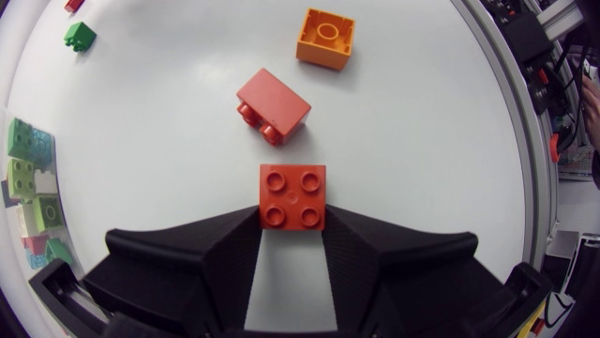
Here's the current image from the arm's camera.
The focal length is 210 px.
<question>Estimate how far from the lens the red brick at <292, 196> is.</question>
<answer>Looks like 4.0 inches.</answer>
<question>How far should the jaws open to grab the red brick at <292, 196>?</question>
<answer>1.2 inches</answer>
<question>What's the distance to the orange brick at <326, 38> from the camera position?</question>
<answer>4.4 inches.</answer>
